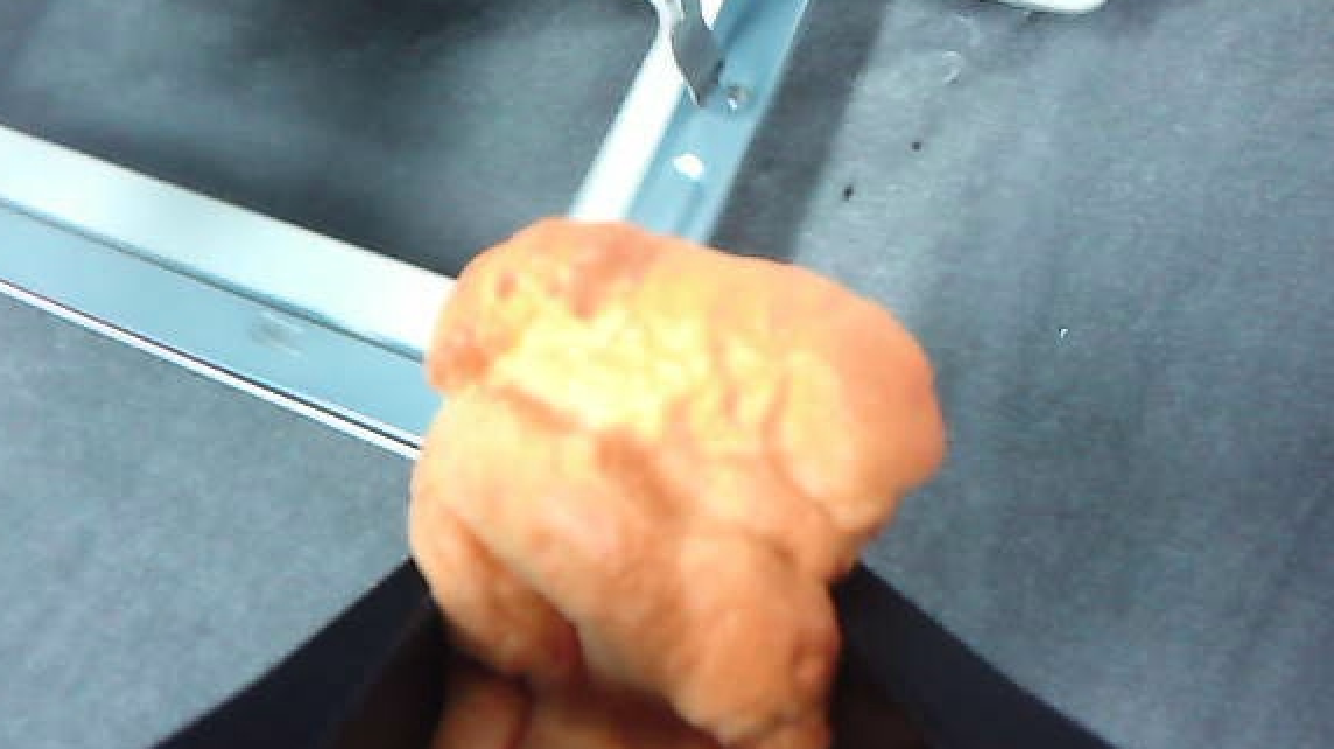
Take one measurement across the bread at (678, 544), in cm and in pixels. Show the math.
Real size ≈ 4.1 cm
Edges: (411, 544), (864, 544)
Size in the image = 864 - 411 = 453 px
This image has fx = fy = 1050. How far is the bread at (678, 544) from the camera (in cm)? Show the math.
Depth = focal length × real size / size in the image = 1050 × 4.1 / 453 = 9.5 cm
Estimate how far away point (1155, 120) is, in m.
0.27
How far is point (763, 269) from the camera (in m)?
0.10
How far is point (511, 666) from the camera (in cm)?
9.1
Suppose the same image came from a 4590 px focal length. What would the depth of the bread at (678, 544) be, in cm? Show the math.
Depth = focal length × real size / size in the image = 4590 × 4.1 / 453 = 41.5 cm
